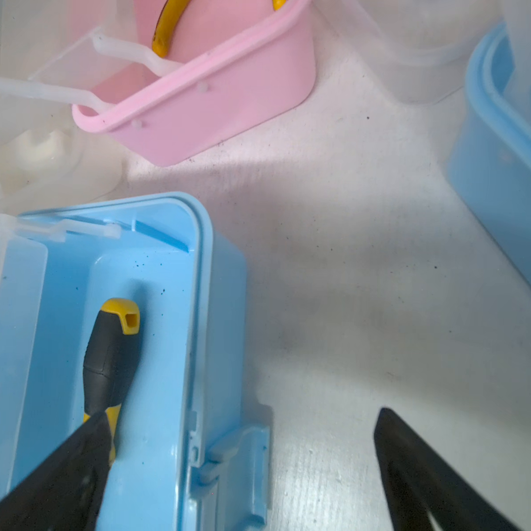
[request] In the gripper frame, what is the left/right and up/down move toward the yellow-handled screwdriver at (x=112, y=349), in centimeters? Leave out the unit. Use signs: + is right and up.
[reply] -7.7, -4.5
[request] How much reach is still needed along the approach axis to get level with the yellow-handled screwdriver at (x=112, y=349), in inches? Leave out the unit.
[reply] 3.3
